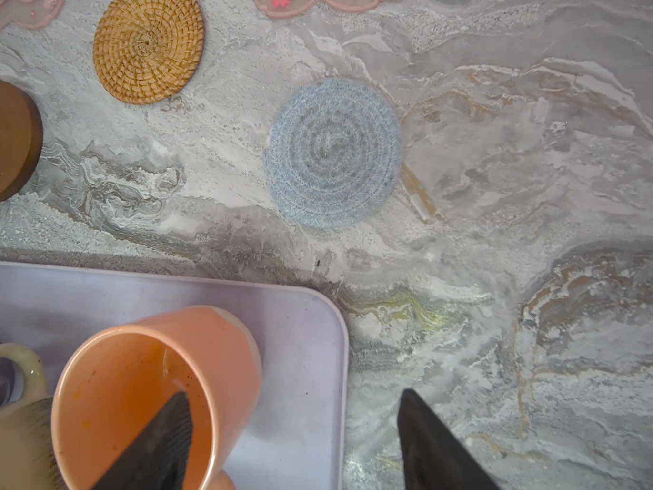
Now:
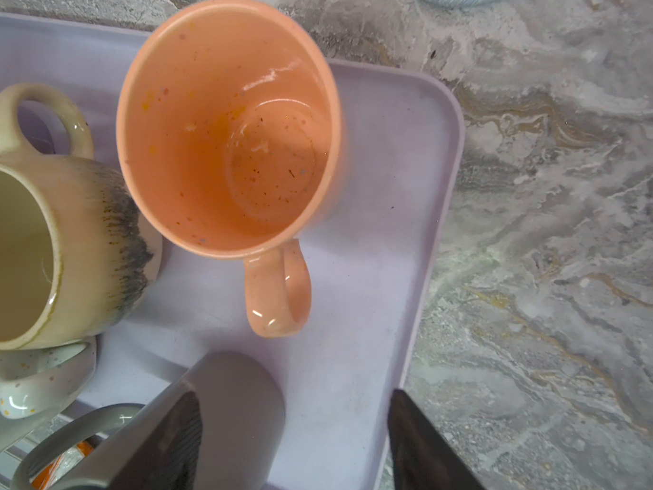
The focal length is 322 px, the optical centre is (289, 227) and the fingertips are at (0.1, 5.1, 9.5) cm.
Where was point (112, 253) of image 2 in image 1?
out of view
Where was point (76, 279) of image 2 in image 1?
out of view
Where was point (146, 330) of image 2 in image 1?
out of view
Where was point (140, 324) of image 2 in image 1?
out of view
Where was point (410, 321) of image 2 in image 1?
out of view
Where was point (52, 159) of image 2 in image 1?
[4, 420]
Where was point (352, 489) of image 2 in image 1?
out of view
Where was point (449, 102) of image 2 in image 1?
[332, 309]
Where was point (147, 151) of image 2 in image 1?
[81, 427]
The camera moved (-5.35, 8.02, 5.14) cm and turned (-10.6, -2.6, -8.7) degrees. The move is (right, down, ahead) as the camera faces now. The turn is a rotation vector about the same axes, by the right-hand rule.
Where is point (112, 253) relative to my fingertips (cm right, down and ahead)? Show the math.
Same point in image 1: out of view, so can't triangulate
Depth ≈ 16.6 cm
Right of the camera = (x - centre x) · depth / focal length = (112 - 289) · 16.6 / 322 = -9.1 cm
Down from the camera = (y - centre y) · depth / focal length = (253 - 227) · 16.6 / 322 = 1.3 cm
From the fingertips = (right, down, depth) - fingertips = (-9.1, 1.3, 16.6) - (0.1, 5.1, 9.5) = (-9.2, -3.8, 7.1) cm
If I closed now, would that point be between the fingertips? no
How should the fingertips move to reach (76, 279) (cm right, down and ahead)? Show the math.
Same point in image 1: out of view, so can't triangulate
Depth ≈ 15.1 cm
Right of the camera = (x - centre x) · depth / focal length = (76 - 289) · 15.1 / 322 = -10.0 cm
Down from the camera = (y - centre y) · depth / focal length = (279 - 227) · 15.1 / 322 = 2.4 cm
From the fingertips = (right, down, depth) - fingertips = (-10.0, 2.4, 15.1) - (0.1, 5.1, 9.5) = (-10.1, -2.7, 5.6) cm
If I closed now, would that point be between the fingertips? no
